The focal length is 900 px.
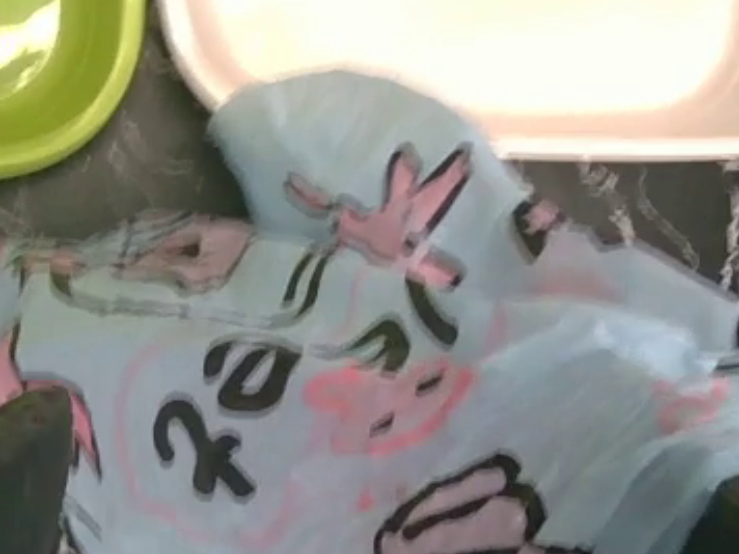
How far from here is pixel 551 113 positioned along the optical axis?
0.500 m

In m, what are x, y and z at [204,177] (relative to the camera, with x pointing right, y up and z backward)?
(-0.084, 0.050, -0.455)

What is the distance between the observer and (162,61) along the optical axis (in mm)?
441

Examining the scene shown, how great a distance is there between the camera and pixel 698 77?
0.526 metres

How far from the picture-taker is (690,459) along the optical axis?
0.113 metres

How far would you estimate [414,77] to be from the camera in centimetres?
47.8

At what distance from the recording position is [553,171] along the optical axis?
0.512 metres

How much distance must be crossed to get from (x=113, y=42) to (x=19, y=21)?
0.076 metres

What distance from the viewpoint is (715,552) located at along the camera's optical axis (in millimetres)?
104

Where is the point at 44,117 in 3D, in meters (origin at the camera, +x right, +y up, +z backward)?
(-0.144, 0.071, -0.396)

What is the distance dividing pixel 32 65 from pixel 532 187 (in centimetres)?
27.1

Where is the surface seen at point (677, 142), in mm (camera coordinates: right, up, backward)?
(149, 65, -440)

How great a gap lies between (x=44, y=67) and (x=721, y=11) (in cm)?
37.4

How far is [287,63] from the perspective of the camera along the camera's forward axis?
1.497ft

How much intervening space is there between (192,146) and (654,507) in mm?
368

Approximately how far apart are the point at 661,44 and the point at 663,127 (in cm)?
5.5

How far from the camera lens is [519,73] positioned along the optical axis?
49.4cm
